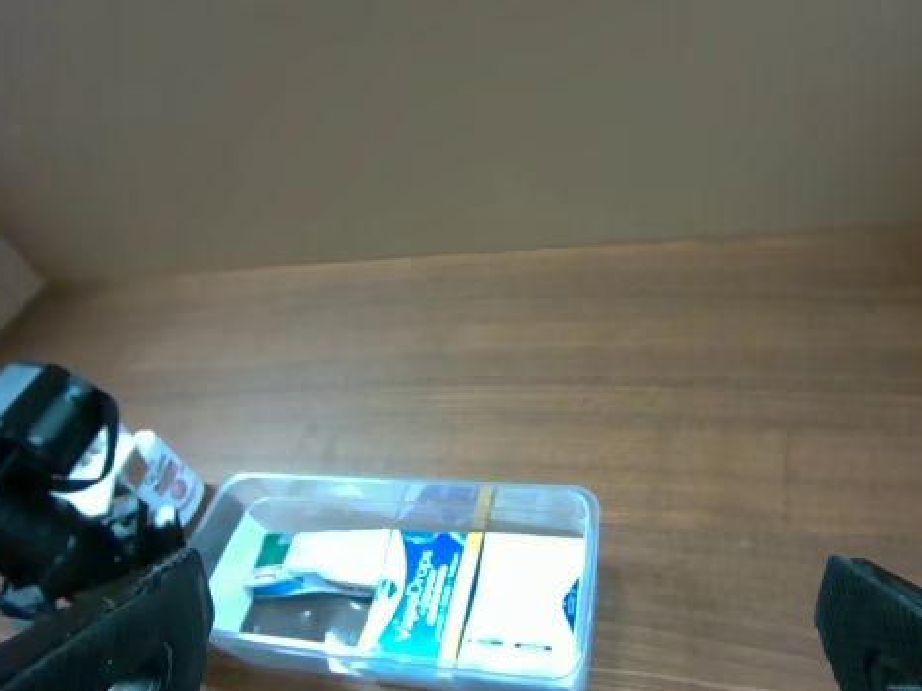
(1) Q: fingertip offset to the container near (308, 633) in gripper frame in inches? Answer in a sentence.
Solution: From the current fingertip position, the container near (308, 633) is reached by moving 6.6 inches to the left, 12.5 inches down and 10.6 inches forward.
